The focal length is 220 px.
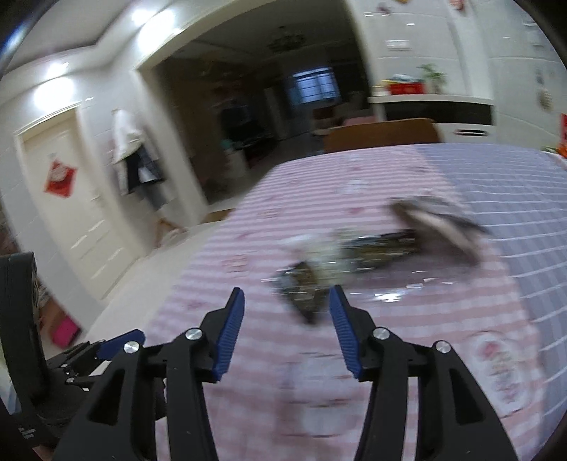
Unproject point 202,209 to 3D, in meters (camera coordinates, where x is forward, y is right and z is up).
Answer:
(2.539, -1.031, 0.353)

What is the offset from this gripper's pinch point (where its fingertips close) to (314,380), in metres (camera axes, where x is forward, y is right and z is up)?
(0.025, 0.023, -0.083)

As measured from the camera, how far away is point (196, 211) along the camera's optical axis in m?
2.44

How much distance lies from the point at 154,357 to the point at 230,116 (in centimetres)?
447.9

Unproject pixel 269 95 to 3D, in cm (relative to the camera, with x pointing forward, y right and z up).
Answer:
(487.3, -44.0, 373.4)

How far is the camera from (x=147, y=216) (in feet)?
7.41

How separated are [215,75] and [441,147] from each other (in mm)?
4351

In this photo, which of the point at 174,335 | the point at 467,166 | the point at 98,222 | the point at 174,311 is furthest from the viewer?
the point at 98,222

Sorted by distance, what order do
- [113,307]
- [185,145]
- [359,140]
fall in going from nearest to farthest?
[359,140] → [113,307] → [185,145]

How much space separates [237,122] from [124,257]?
3283 mm

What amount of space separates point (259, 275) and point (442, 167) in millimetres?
470

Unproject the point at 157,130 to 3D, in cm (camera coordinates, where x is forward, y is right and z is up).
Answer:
(184.8, -138.3, 115.7)

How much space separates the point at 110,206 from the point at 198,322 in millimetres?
2522

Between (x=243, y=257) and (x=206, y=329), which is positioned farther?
(x=243, y=257)

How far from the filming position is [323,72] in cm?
424.2

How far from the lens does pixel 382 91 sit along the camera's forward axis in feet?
3.53

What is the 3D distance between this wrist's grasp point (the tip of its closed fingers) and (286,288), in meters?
0.12

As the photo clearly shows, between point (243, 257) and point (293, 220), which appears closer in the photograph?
point (243, 257)

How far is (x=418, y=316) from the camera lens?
0.17 metres

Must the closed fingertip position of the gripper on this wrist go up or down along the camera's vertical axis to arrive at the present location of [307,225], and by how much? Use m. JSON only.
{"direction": "up", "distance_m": 0.056}

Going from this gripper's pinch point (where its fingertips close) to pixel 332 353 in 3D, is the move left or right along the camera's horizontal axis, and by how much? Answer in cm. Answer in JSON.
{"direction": "right", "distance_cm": 4.0}

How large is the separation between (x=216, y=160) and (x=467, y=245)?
2.95 m

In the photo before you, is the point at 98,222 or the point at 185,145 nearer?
the point at 98,222

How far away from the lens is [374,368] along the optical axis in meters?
0.07

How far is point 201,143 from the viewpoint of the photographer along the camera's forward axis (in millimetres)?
2978

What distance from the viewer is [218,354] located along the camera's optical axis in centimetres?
7.7

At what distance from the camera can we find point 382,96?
1.02m
